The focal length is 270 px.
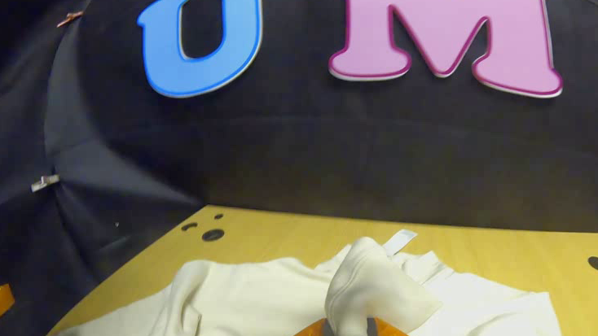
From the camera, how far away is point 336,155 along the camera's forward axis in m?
0.49

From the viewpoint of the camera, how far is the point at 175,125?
0.56 meters

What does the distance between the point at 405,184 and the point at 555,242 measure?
38.9cm

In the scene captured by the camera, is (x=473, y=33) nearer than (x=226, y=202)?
Yes

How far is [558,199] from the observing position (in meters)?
0.34

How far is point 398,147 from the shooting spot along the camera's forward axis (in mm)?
433

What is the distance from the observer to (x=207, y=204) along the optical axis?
2.324 ft

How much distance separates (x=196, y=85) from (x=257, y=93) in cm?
11.7

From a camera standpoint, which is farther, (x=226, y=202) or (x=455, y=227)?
(x=226, y=202)

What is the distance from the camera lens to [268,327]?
29.3 centimetres

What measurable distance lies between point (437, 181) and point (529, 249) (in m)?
0.26

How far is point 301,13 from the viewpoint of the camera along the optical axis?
0.36 m

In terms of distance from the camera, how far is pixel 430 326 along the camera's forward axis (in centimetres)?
23.9

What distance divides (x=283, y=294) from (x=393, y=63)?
0.44 meters

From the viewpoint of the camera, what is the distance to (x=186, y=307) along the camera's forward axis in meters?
0.33

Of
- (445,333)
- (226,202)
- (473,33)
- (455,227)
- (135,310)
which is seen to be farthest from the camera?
(226,202)

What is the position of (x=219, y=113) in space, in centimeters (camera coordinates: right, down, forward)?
(-16.2, -12.8, 50.8)

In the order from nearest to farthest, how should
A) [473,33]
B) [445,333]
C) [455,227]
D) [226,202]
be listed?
1. [445,333]
2. [473,33]
3. [455,227]
4. [226,202]

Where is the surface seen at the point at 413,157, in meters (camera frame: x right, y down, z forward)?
(0.199, -0.026, 0.433)

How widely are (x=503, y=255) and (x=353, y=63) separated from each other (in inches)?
18.61

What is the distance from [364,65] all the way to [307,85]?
0.10m

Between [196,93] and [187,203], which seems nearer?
[196,93]

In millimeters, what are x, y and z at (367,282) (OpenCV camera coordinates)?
(40, 79, 142)
